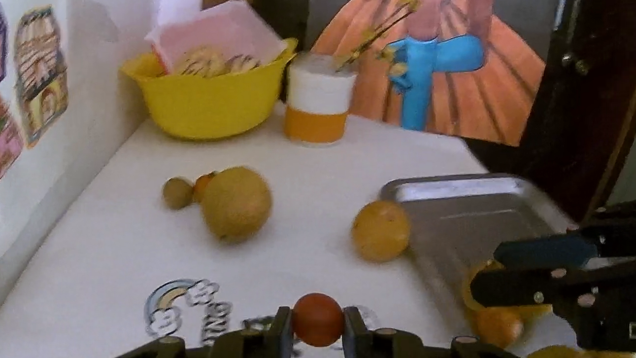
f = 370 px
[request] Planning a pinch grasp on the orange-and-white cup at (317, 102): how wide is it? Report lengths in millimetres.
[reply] 79 mm
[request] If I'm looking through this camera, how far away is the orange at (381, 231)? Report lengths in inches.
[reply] 10.6 in
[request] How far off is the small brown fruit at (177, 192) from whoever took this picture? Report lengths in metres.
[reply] 0.302 m
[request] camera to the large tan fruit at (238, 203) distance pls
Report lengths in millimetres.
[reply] 258 mm
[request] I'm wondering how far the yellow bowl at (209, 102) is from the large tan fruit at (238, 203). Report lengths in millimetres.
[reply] 169 mm
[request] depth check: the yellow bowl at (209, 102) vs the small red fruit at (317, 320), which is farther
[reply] The yellow bowl
